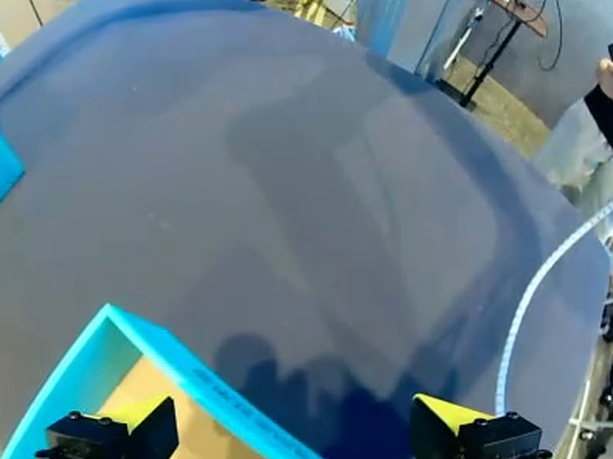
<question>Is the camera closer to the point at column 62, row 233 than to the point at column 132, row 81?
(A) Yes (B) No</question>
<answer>A</answer>
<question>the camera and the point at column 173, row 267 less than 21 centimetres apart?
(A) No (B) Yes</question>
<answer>A</answer>
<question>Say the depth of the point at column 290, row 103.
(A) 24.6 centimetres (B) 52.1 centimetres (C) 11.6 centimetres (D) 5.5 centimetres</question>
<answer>B</answer>
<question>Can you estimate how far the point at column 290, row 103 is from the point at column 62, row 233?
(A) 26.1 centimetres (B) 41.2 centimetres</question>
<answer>B</answer>
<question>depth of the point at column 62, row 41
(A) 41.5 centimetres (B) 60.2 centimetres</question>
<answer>B</answer>
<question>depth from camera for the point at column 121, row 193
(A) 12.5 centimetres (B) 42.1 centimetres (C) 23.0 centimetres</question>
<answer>B</answer>
